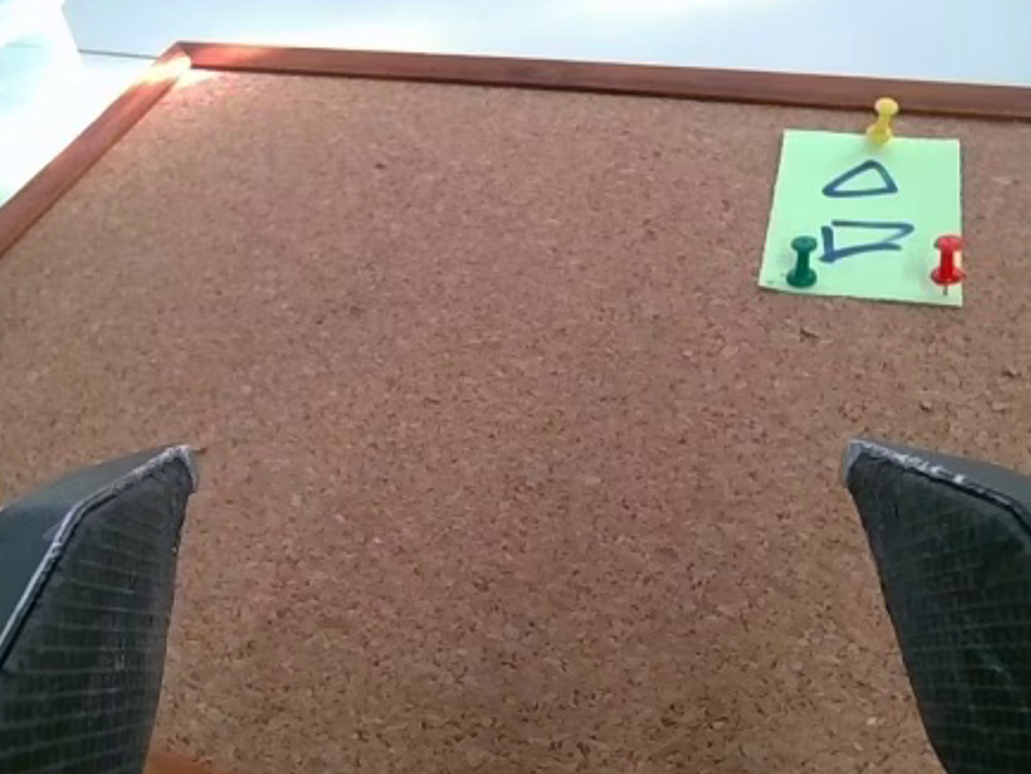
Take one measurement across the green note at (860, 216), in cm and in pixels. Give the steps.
Physical size ≈ 5.1 cm
Opposite edges: (769, 211), (959, 223)
Apparent size = sqrt((959 - 769)^2 + (223 - 211)^2) = 190 px
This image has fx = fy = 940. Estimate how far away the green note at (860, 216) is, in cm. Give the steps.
Depth = focal length * physical size / apparent size = 940 * 5.1 / 190 = 25.2 cm
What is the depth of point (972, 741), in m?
0.079
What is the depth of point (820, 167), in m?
0.285
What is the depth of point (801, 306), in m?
0.248
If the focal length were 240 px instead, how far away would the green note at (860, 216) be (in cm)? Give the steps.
Depth = focal length * physical size / apparent size = 240 * 5.1 / 190 = 6.4 cm
